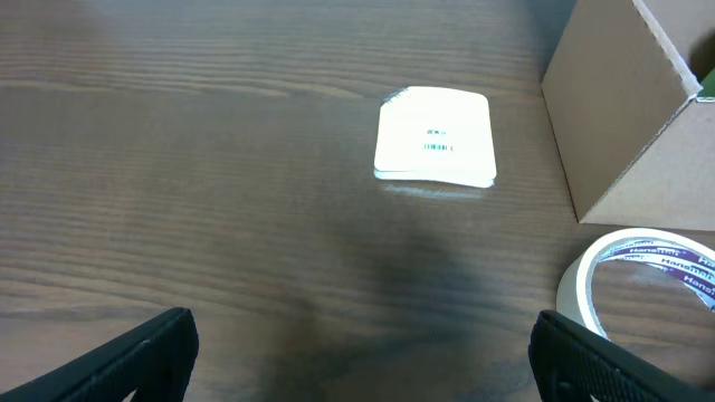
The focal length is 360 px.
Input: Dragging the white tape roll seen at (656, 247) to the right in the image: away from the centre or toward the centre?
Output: away from the centre
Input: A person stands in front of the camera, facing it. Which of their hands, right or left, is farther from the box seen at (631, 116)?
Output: right
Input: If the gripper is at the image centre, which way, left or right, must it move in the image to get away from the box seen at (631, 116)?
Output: left
